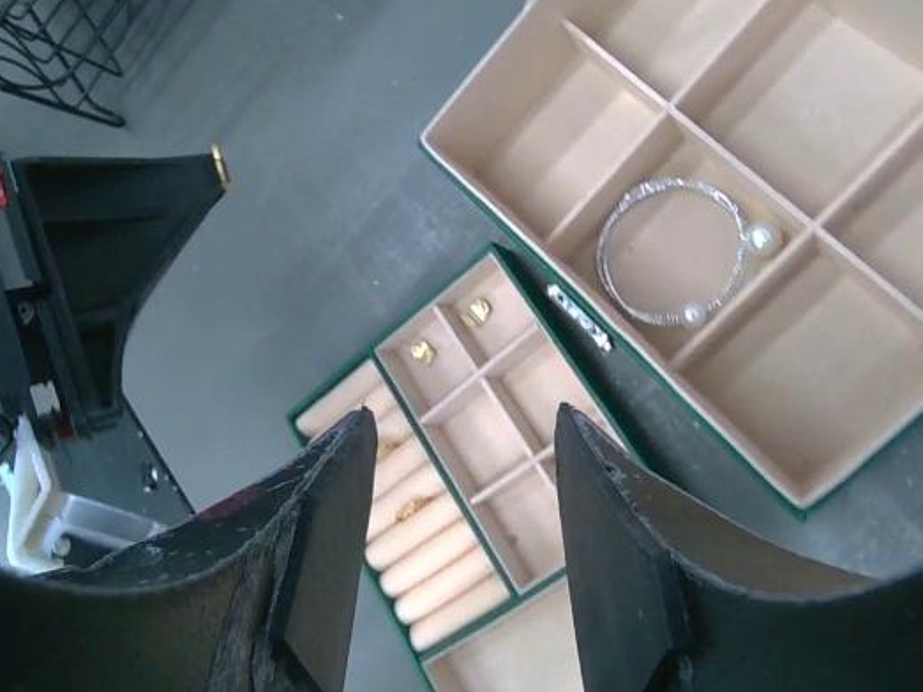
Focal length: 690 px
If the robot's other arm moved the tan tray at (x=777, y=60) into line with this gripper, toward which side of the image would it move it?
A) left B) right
A) left
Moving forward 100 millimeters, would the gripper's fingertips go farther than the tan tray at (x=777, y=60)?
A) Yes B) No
B) No
